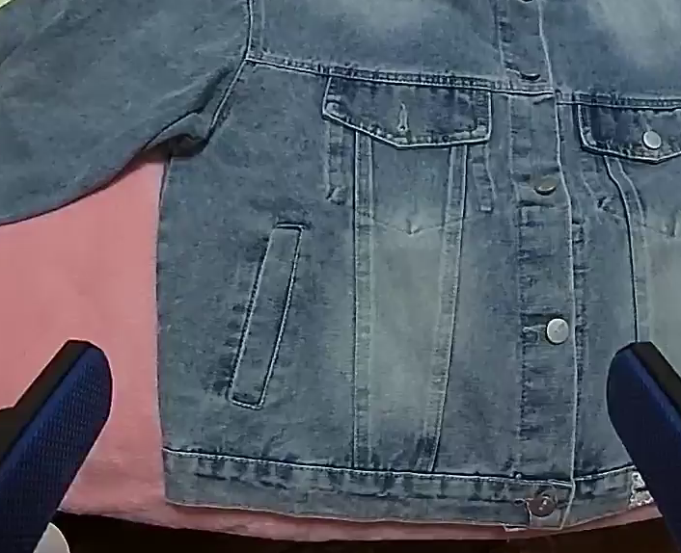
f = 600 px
[request] Give me the range from the camera to the point at (27, 75). (in millimetres)
[reply] 457 millimetres
[request] Quick one: depth of the point at (456, 425)? (in millimetres)
[reply] 366 millimetres
[request] Estimate the real-world distance between the point at (587, 543) and the point at (610, 130). (in millimetres)
[reply] 894 millimetres
[request] The point at (515, 347) further away than the point at (83, 129)?
[reply] no
[request] Tell me the distance between the camera and the point at (610, 130). (in millimetres)
[reply] 416 millimetres
[request] I'm trying to tell which is farther from the camera, the point at (317, 360) or the point at (587, 543).
[reply] the point at (587, 543)
